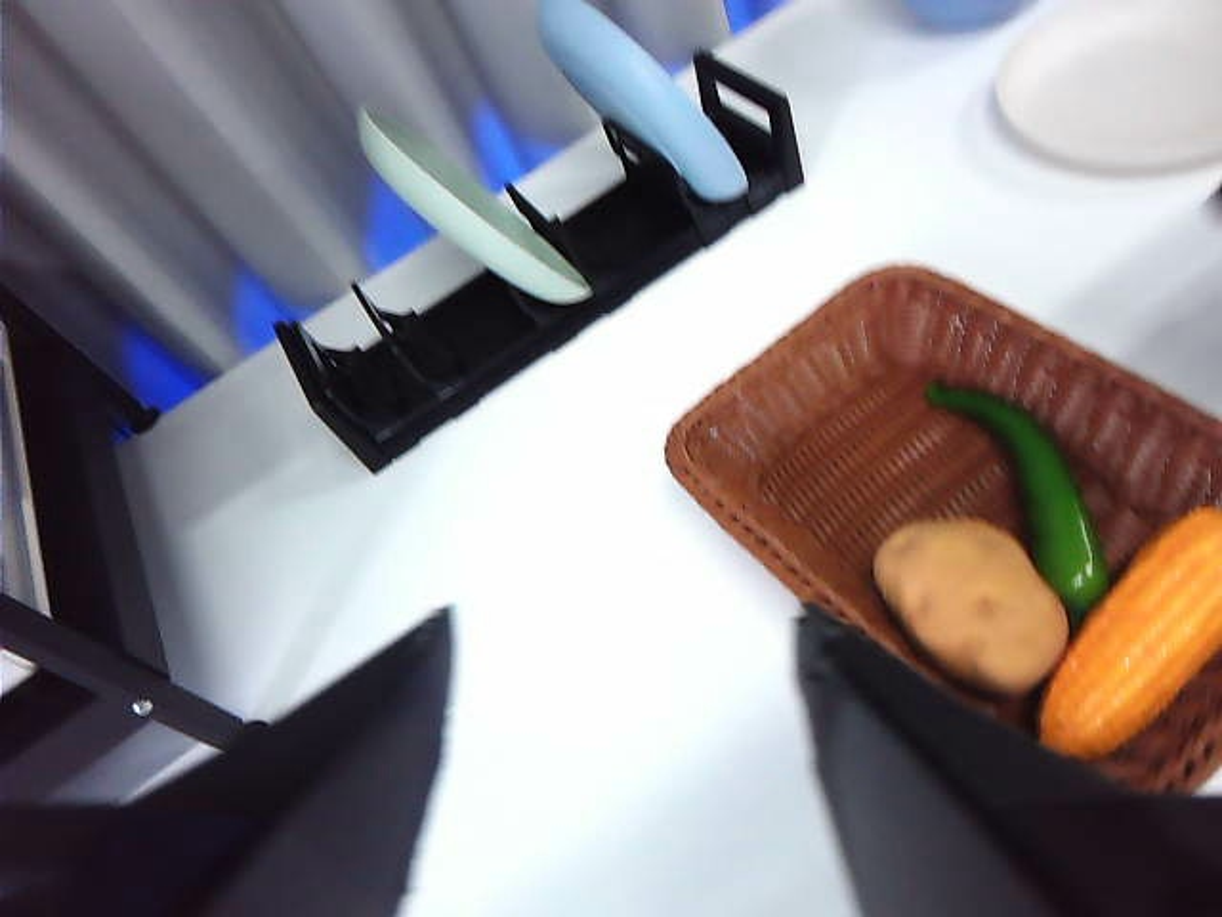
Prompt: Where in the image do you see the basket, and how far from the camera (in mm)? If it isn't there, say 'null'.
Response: x=841, y=383, 540 mm

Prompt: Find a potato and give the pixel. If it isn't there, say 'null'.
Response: x=972, y=604

